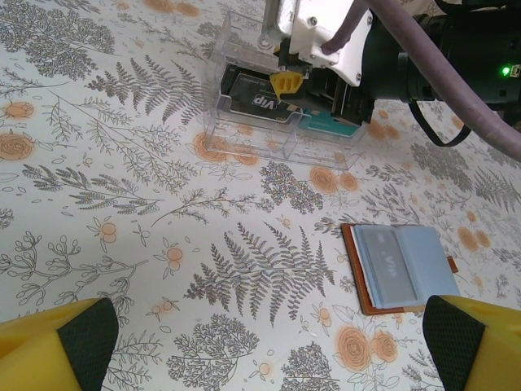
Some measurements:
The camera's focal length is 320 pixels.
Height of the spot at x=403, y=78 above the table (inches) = 7
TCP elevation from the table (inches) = 7
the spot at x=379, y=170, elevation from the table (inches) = 0
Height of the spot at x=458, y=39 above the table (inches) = 8
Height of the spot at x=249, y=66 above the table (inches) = 3
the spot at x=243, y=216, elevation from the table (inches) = 0
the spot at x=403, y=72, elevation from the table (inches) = 7
